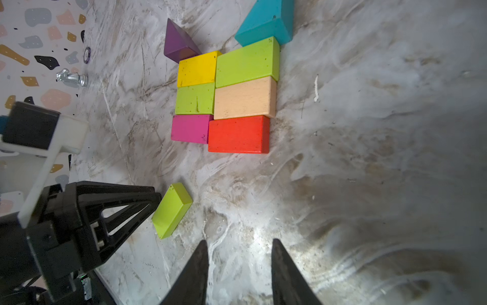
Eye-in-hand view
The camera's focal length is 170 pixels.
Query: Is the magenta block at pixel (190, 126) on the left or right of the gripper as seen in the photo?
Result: left
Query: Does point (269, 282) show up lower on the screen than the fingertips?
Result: Yes.
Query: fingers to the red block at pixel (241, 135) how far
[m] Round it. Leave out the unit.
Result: 0.08
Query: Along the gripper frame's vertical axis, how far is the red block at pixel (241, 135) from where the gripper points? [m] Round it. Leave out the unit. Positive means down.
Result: -0.03
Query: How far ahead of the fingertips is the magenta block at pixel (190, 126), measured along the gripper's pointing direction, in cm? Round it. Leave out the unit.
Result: 11
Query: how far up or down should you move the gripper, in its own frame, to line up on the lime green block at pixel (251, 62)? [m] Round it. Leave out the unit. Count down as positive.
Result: -0.09
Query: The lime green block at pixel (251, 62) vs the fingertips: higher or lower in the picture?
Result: Higher.
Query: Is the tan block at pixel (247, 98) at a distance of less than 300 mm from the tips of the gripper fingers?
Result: Yes.
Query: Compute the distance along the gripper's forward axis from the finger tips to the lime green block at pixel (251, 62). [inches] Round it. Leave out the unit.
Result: 4
